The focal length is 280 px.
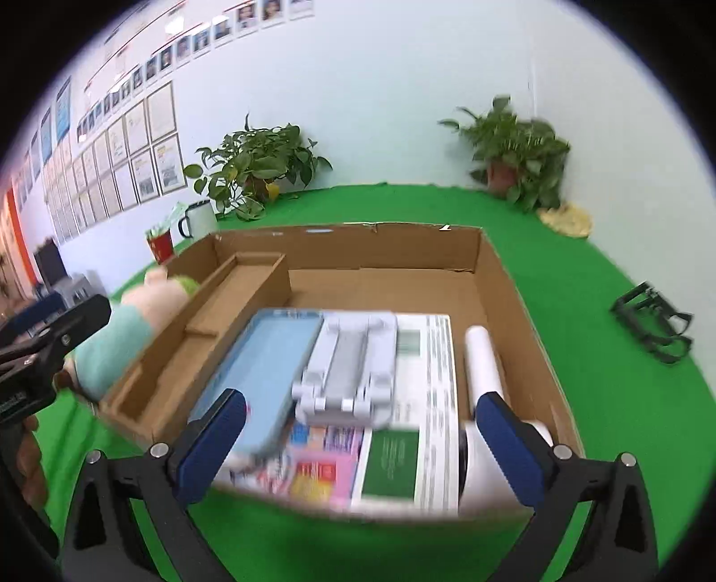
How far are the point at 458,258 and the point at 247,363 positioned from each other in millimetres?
319

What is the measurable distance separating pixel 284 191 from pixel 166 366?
102.2cm

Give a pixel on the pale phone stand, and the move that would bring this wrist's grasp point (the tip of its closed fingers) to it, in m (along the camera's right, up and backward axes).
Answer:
(347,365), offset (-0.011, -0.006, -0.075)

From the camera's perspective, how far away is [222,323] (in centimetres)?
25.7

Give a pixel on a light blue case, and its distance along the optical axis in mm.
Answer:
(264, 371), 210 mm

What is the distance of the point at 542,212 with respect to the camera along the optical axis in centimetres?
67.8

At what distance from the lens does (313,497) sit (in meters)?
0.133

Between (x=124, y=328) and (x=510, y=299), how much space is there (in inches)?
14.62

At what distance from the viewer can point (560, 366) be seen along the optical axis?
0.240 m

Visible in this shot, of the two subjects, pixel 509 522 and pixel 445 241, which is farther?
pixel 445 241

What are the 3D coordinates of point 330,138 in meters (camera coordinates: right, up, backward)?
(-0.118, 0.680, -0.935)

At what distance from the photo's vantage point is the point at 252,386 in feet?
0.644

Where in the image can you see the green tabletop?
(603, 403)

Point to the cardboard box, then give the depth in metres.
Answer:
(500, 286), 0.264 metres

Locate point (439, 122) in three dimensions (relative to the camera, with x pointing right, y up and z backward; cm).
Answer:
(28.8, 67.9, -80.3)

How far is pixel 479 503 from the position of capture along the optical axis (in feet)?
0.361

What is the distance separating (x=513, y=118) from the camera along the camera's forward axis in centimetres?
62.7

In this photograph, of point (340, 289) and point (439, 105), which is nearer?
point (340, 289)

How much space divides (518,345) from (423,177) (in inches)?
37.91

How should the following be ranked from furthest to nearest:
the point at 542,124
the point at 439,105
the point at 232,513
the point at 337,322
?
the point at 439,105
the point at 542,124
the point at 337,322
the point at 232,513

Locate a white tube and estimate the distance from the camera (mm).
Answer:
(481, 358), 209 mm

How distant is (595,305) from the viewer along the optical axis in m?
0.317
